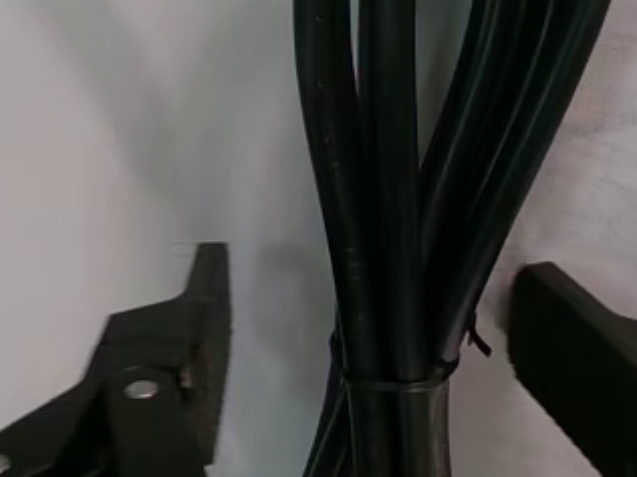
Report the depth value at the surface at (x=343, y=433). 16.6 cm.
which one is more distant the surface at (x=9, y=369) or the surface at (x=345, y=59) The surface at (x=9, y=369).
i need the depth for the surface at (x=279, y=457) 20.0 cm.
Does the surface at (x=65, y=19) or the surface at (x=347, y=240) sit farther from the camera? The surface at (x=65, y=19).
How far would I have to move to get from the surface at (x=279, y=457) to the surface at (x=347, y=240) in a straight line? 7.8 cm.
